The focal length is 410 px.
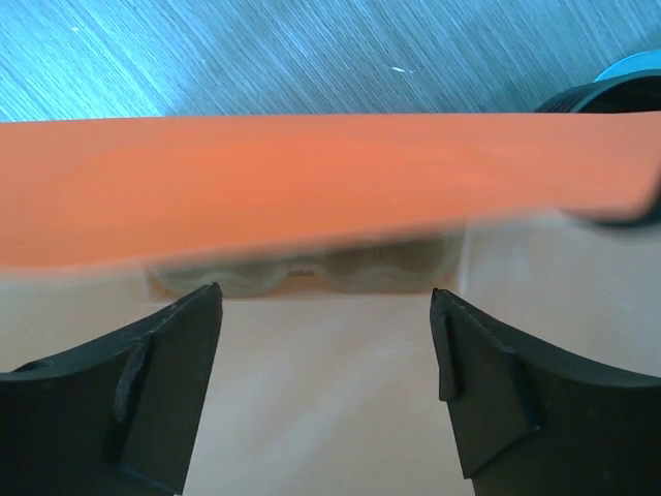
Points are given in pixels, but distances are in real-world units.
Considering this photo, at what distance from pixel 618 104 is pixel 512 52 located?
0.371 feet

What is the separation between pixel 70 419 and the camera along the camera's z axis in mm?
64

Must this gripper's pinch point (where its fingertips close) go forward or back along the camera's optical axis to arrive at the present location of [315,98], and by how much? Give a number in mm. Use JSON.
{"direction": "forward", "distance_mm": 136}

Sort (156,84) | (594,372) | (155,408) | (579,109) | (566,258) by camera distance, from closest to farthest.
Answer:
1. (594,372)
2. (155,408)
3. (579,109)
4. (156,84)
5. (566,258)

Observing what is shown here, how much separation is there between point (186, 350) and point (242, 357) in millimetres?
234

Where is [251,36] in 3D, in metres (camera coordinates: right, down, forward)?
(-0.055, -0.144, 0.275)

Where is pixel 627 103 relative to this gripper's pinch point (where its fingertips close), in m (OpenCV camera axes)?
(0.142, -0.086, 0.039)

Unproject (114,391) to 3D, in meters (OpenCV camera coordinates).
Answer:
(-0.041, 0.027, 0.076)

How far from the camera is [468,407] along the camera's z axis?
10.7 centimetres

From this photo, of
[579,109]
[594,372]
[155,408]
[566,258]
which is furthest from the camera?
[566,258]

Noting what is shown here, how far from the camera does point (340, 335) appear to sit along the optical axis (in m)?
0.33

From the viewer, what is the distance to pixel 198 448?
35.9cm

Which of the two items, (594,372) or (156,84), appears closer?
(594,372)

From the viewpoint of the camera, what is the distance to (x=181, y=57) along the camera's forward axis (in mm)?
277

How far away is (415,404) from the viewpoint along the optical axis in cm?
35.0

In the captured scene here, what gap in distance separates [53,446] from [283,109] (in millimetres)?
260

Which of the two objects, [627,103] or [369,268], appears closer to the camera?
[627,103]

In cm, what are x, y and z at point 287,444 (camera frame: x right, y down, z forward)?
(-4.0, 17.6, 35.9)

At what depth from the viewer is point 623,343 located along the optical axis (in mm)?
320

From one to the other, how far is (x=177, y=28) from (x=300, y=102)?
96 millimetres

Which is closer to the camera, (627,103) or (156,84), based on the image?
(627,103)

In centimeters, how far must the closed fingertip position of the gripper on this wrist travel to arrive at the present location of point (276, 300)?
18.0

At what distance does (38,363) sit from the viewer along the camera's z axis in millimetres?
76

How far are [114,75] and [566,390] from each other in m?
0.32

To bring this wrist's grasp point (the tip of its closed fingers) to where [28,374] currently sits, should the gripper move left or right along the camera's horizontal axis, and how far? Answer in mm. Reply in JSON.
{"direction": "left", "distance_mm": 45}

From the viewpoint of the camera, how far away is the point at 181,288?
0.983ft

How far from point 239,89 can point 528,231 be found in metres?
0.24
